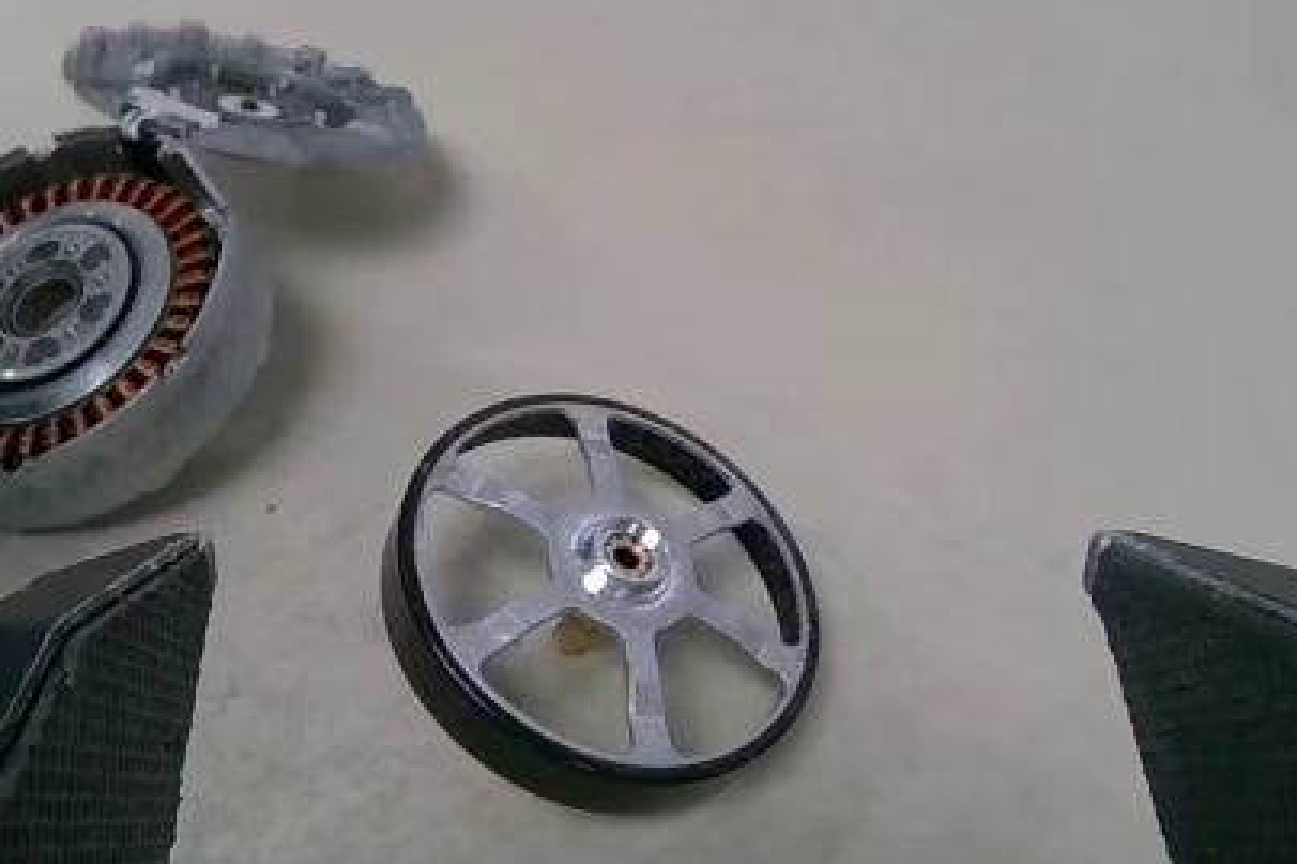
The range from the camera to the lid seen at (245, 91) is 0.301m.
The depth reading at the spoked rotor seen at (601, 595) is 0.248m.
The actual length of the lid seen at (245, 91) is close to 0.089m.
